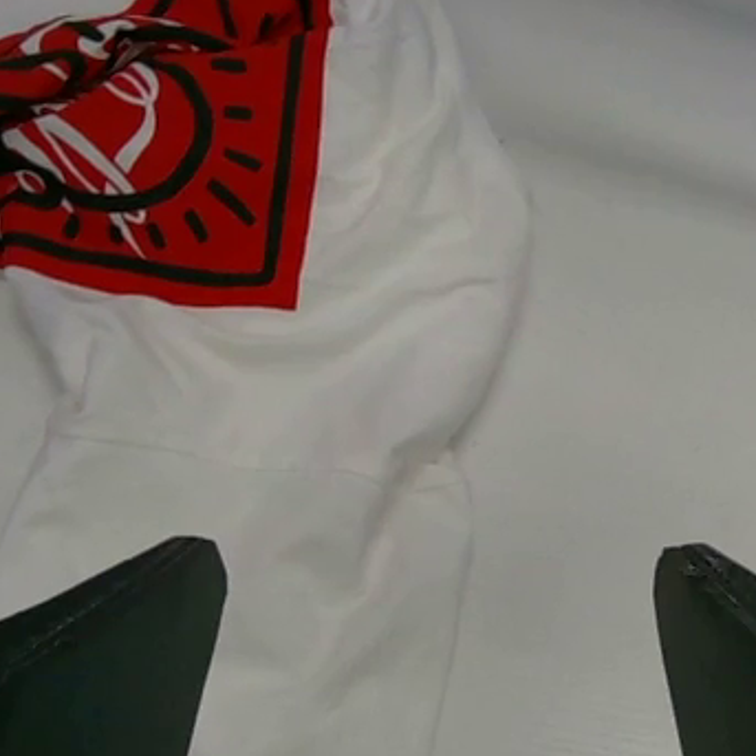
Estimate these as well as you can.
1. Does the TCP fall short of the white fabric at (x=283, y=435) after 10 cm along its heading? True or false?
True.
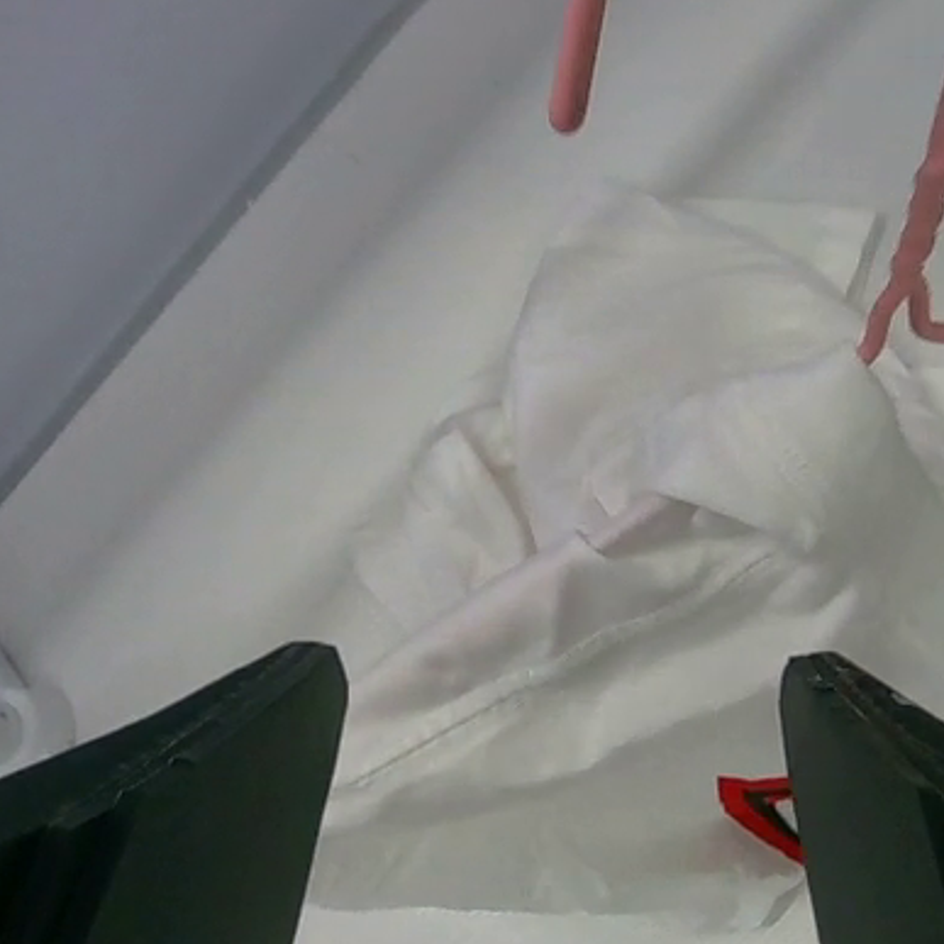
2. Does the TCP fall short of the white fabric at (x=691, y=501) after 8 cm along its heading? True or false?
False.
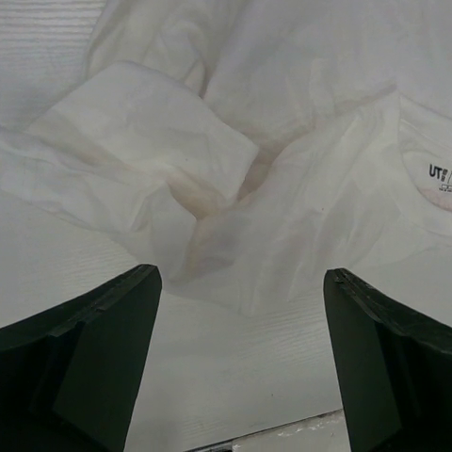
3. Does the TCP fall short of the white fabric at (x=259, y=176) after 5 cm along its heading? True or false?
True.
